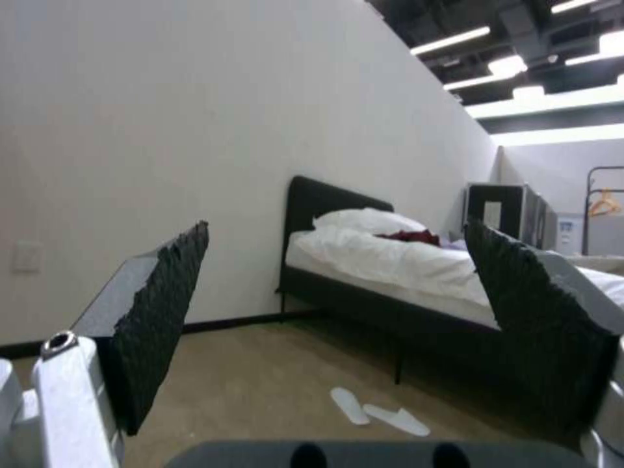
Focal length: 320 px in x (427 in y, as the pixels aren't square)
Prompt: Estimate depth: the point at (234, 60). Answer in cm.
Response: Somewhere near 189.7 cm.

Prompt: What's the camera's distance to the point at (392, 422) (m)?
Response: Depth: 1.273 m.

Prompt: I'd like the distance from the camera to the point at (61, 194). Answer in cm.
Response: Roughly 136.6 cm from the viewpoint.

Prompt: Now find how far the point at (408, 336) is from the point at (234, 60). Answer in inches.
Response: Around 60.4 in.

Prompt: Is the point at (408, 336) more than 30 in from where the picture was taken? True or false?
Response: True

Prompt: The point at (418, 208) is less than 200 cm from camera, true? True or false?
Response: False

